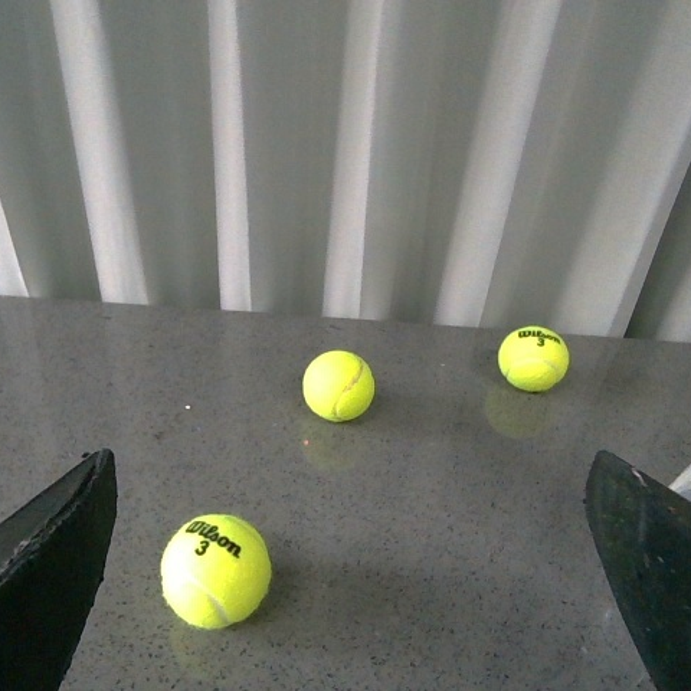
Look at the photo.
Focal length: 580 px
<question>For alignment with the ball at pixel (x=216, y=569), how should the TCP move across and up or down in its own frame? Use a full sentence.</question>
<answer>The move is 5.4 centimetres to the left and 20.4 centimetres down.</answer>
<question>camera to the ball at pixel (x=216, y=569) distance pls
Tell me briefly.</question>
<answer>I'd say 33.1 centimetres.</answer>
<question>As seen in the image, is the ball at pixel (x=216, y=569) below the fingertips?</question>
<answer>Yes.</answer>
